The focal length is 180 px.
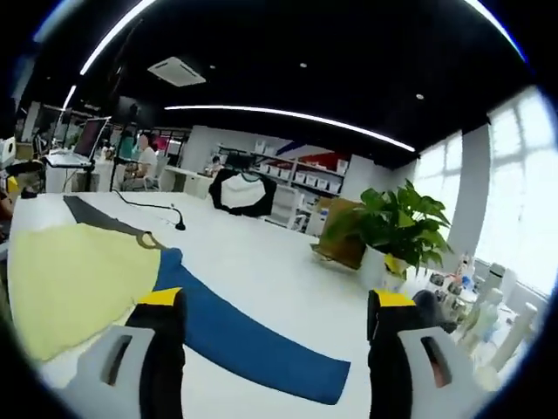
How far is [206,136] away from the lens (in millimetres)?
6040

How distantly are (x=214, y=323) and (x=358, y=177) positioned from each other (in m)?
5.247

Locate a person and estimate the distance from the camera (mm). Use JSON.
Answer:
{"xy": [150, 157], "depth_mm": 2038}

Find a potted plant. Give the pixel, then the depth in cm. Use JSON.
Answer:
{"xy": [397, 231], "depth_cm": 42.6}

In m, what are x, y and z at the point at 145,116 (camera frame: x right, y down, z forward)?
(-1.609, -1.127, 1.608)

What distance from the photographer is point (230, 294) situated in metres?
0.325

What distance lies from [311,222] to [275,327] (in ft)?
8.613

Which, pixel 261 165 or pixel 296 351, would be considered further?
pixel 261 165

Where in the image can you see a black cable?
(180, 225)

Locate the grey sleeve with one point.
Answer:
[97, 216]

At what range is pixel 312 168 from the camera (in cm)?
503.9

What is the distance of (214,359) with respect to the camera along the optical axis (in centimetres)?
16.4

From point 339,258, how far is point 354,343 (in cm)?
47.6

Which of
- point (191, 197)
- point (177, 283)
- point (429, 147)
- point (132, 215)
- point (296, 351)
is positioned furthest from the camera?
point (429, 147)

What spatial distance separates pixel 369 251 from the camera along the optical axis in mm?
514

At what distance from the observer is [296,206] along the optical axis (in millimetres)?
2510

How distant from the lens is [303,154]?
524.5 cm

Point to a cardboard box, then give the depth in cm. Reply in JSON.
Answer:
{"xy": [340, 236], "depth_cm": 56.2}

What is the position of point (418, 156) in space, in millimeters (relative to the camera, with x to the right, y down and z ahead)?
(3214, -1186, 3156)

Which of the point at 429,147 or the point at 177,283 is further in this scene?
the point at 429,147

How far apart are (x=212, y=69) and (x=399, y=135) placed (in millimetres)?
3869

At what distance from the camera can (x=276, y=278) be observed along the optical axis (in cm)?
44.4

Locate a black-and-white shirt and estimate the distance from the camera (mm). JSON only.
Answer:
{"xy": [244, 194], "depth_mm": 1206}
